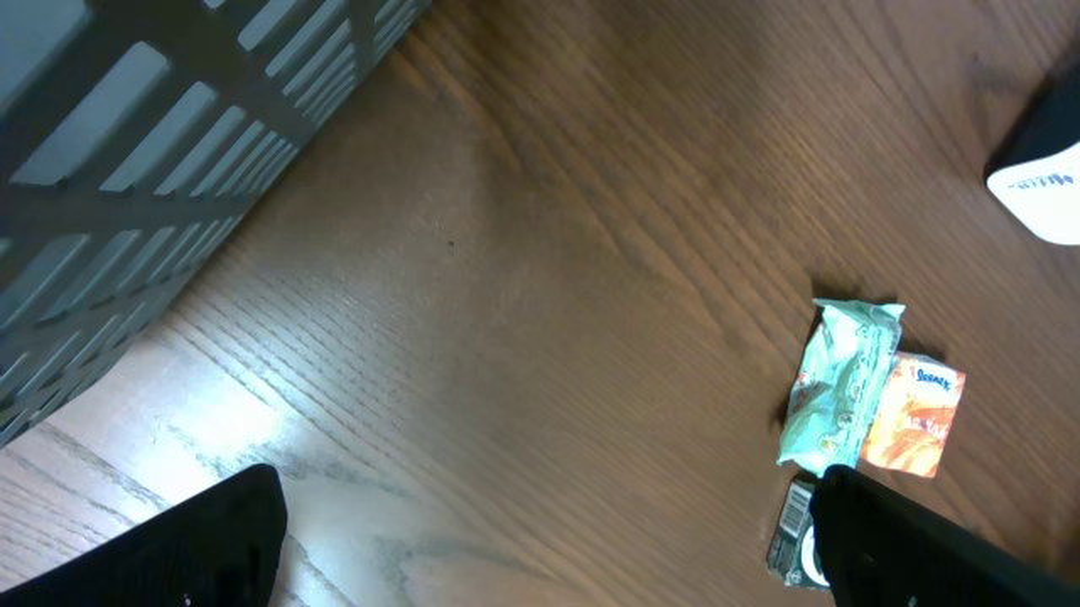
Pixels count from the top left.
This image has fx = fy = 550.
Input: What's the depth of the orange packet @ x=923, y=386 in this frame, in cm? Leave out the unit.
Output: 34.8
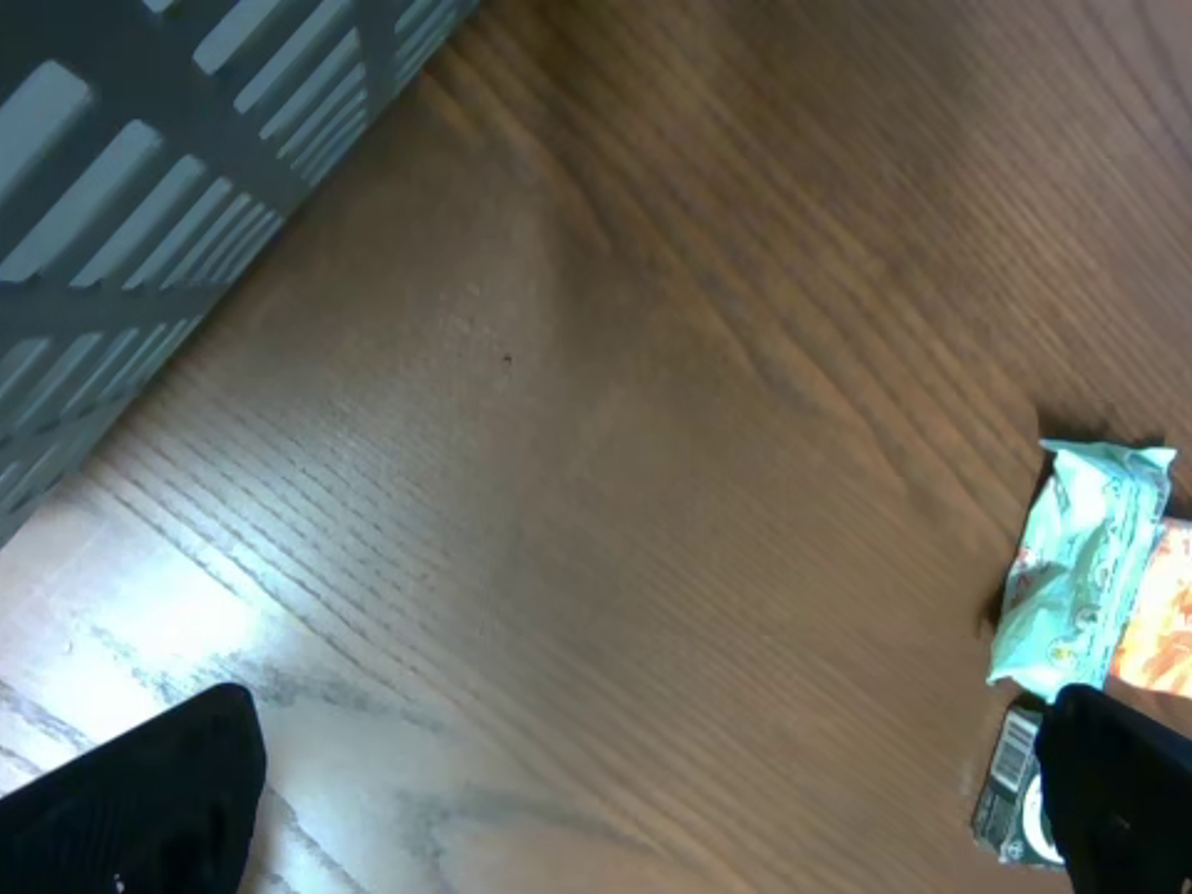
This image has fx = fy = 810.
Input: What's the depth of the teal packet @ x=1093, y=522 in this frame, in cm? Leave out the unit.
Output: 33.0
